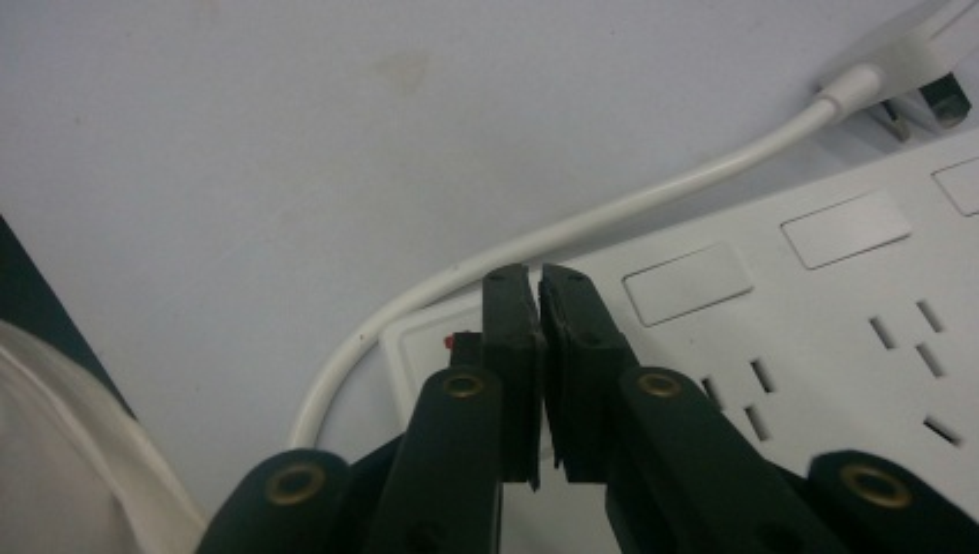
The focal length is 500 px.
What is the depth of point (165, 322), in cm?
15.9
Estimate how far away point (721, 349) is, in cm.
12.0
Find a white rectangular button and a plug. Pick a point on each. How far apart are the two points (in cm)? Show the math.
White rectangular button: pixel (698, 280), depth ≈ 12.6 cm
Plug: pixel (915, 47), depth ≈ 13.8 cm
Gap in the image plane ≈ 9.1 cm
Depth gap = 13.8 - 12.6 = 1.2 cm
Straight-line distance = √(gap in the image plane² + depth gap²) = √(9.1² + 1.2²) = 9.2 cm
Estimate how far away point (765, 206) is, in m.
0.13
